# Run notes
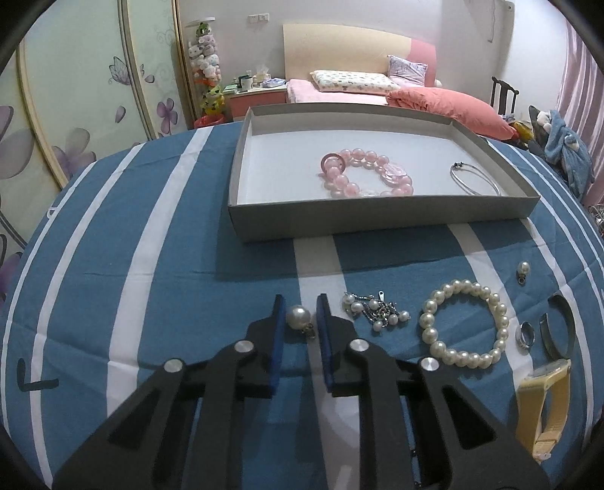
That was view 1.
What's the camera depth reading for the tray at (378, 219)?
about 152 millimetres
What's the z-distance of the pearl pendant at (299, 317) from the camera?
about 114 millimetres
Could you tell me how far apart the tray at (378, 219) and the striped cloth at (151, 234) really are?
about 180 millimetres
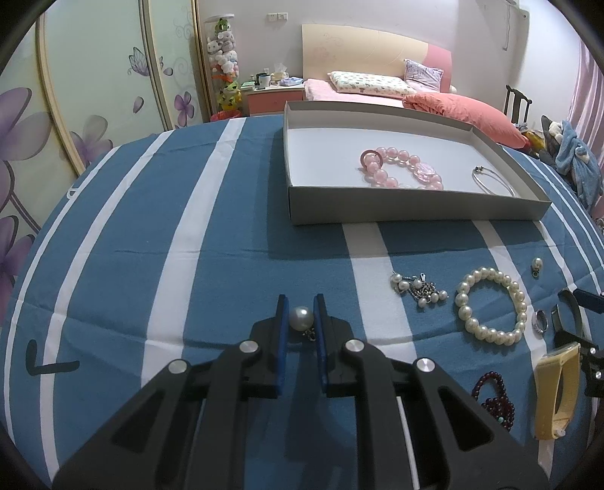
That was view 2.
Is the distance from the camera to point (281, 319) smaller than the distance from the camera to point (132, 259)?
yes
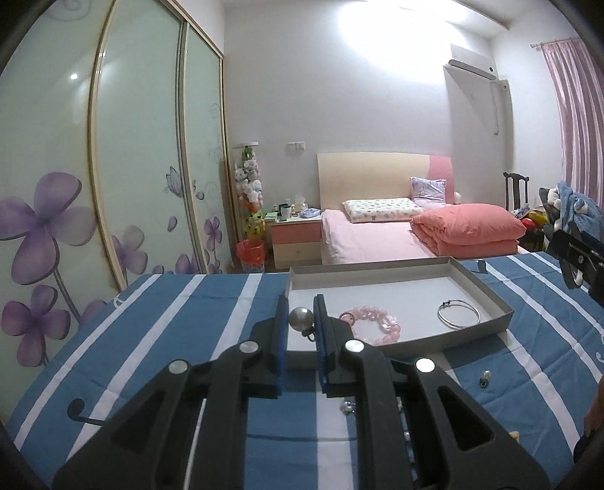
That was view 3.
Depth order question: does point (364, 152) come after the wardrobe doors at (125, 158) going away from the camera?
yes
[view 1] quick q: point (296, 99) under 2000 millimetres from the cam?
yes
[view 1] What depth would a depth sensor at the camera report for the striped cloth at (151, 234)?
about 167 millimetres
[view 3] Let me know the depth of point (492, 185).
about 2081 millimetres
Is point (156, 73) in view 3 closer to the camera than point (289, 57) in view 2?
yes
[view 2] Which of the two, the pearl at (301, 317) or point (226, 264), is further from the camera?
point (226, 264)
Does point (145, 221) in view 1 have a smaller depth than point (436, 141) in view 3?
yes
